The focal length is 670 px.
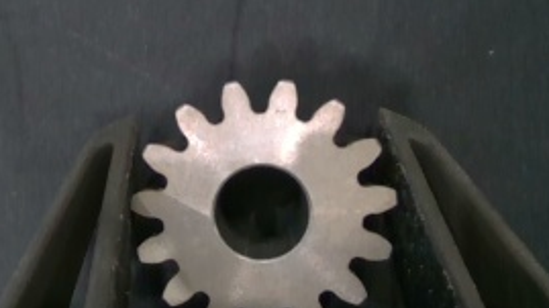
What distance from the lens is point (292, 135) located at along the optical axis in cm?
11.1

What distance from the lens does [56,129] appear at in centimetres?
12.7

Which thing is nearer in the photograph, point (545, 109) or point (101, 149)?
point (101, 149)

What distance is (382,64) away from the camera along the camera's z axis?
0.13 metres

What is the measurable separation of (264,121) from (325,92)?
0.02 meters

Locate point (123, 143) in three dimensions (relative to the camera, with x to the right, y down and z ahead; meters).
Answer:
(-0.026, -0.002, 0.109)

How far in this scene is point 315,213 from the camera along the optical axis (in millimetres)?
110

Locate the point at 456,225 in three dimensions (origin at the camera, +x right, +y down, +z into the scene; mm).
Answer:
(26, 11, 102)

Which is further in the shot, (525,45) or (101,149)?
(525,45)

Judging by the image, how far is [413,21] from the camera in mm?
128

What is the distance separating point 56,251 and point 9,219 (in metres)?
0.05

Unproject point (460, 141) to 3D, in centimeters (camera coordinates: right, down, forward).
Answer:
(3.4, -0.2, 12.9)

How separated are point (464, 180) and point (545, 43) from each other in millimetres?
41

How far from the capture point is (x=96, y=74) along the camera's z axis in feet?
0.42

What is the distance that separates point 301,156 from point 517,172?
0.04m

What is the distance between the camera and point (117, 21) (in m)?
0.13

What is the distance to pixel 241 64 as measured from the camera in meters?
0.13

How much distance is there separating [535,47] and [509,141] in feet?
0.06

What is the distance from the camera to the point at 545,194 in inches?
5.12
